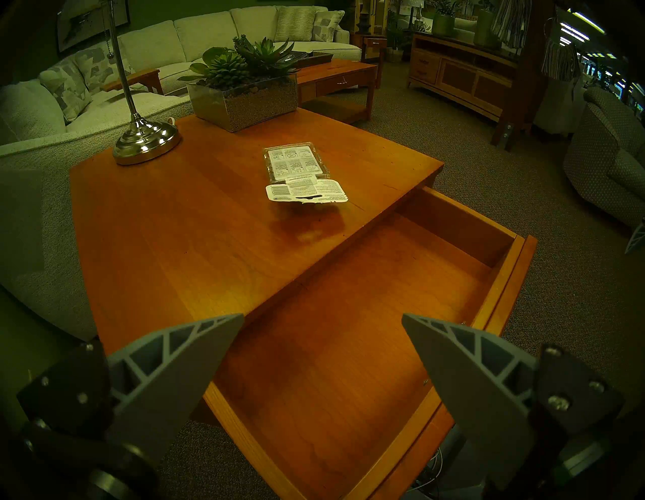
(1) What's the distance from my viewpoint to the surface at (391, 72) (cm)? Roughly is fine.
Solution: 350 centimeters
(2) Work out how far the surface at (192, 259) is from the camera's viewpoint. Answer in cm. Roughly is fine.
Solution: 28 centimeters
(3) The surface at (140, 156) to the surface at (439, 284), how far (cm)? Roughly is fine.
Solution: 60 centimeters
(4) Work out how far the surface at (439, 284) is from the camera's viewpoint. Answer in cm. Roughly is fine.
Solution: 38 centimeters
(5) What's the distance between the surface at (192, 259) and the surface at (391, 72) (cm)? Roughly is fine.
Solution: 446 centimeters
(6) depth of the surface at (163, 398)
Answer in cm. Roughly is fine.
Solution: 6 centimeters
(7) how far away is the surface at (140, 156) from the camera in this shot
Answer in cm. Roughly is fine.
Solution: 43 centimeters
